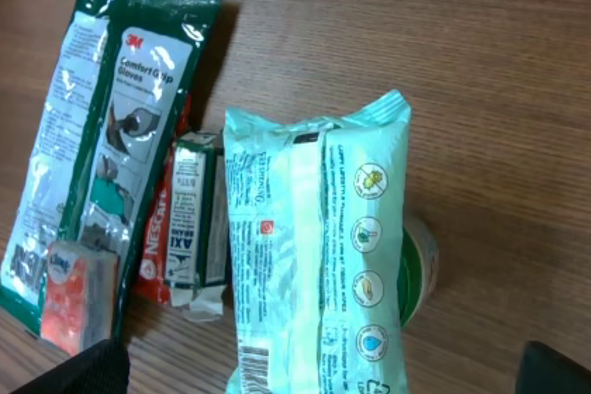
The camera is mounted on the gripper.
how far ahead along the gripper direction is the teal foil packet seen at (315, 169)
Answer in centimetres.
approx. 8.6 cm

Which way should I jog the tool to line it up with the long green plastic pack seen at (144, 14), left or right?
left

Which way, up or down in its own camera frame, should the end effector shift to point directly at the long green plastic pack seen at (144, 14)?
up

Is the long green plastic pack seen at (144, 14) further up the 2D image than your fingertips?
yes

